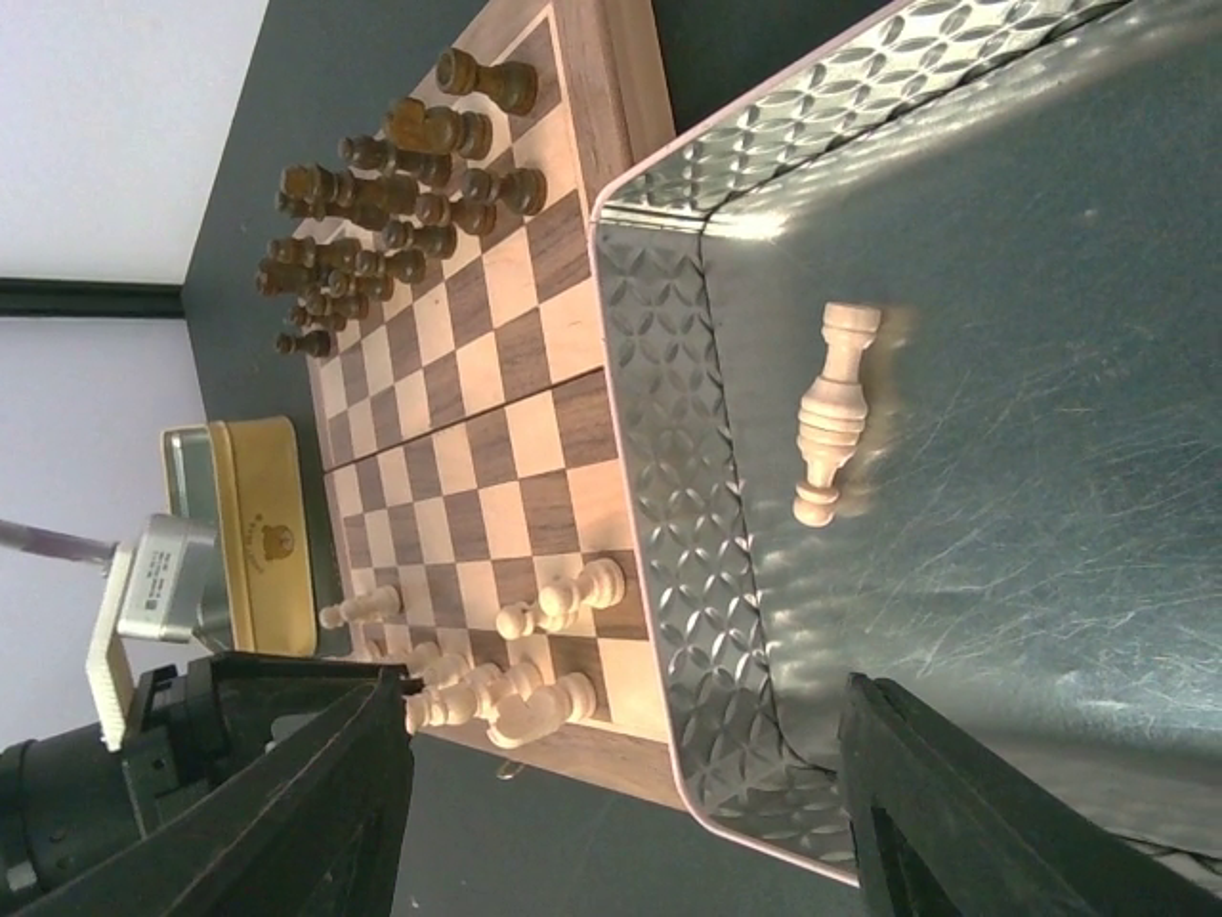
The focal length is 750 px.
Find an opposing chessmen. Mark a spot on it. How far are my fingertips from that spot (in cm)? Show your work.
Where the fingertips would meet: pixel (625, 720), depth ≈ 9.6 cm
Opposing chessmen: pixel (510, 85), depth ≈ 24.7 cm
Forward = object depth − fingertip depth = 24.7 − 9.6 = 15.1 cm
Right of the fingertips ≈ -3.4 cm
Down from the fingertips ≈ -15.8 cm
Total distance = √(forward² + right² + down²) = √(15.1² + (-3.4)² + (-15.8)²) = 22.1 cm
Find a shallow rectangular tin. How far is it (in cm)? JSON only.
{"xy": [990, 170], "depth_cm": 16.5}
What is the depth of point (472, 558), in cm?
31.7
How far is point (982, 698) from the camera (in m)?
0.179
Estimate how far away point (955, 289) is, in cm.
17.4
